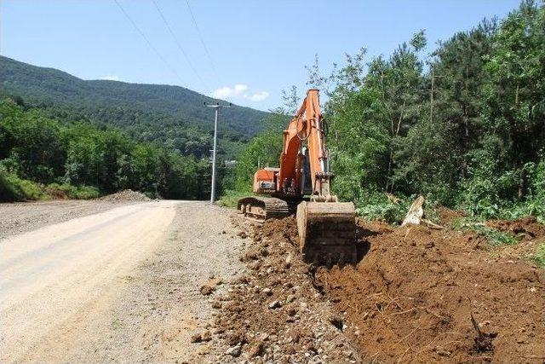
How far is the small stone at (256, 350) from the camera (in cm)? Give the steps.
Endpoints: (261, 341), (250, 358)
Actual span ≈ 21.1 cm
Span in the image = √((261 - 250)² + (358 - 341)²) = 20 px
Focal length ≈ 510 px
Depth = focal length × actual span / span in the image = 510 × 21.1 / 20 = 538.0 cm
